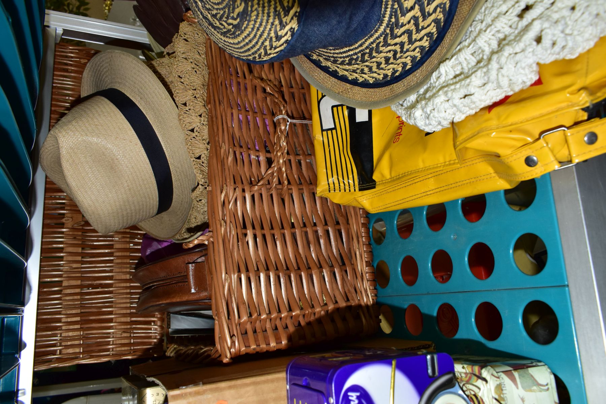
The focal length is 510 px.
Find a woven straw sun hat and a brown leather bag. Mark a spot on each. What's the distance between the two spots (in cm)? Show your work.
Woven straw sun hat: at (122, 150), depth: about 62.0 cm
Brown leather bag: at (175, 283), depth: about 63.4 cm
Gap in the image plane: about 17.5 cm
Depth gap = 63.4 - 62.0 = 1.4 cm
Total distance = sqrt(gap in the image plane^2 + depth gap^2) = sqrt(17.5^2 + 1.4^2) = 17.6 cm
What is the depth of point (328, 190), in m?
0.617
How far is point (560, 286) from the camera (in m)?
0.490
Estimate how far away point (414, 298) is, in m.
0.651
